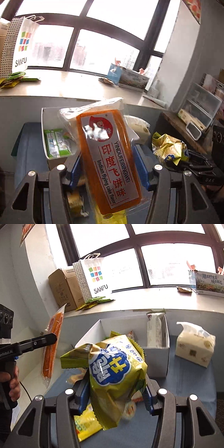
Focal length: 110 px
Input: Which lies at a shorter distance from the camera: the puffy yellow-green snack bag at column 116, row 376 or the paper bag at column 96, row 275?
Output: Pretty sure it's the puffy yellow-green snack bag.
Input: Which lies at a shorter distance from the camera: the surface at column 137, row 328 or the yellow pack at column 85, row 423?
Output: Pretty sure it's the yellow pack at column 85, row 423.
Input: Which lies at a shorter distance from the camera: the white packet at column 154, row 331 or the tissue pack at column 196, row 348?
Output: Pretty sure it's the tissue pack.
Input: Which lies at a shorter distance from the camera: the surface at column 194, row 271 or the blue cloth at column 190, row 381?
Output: Pretty sure it's the blue cloth at column 190, row 381.
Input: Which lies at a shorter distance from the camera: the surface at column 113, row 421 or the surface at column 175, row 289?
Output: Pretty sure it's the surface at column 113, row 421.
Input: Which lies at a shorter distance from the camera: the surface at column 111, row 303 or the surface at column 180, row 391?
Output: Pretty sure it's the surface at column 180, row 391.
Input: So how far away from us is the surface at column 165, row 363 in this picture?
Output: It's about 25.2 cm away.
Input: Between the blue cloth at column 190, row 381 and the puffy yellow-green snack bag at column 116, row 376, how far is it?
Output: Somewhere around 29.1 cm.
